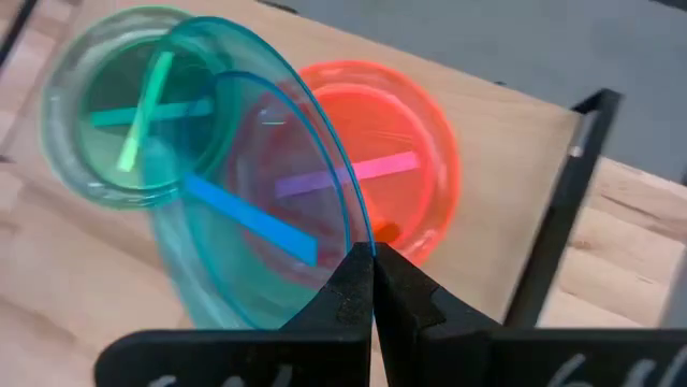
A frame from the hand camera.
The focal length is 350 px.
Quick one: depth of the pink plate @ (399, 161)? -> ~242 mm
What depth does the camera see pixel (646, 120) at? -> ~1087 mm
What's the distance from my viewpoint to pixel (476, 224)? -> ~234 mm
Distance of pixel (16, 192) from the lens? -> ~437 mm
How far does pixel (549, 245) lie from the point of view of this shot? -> ~227 mm
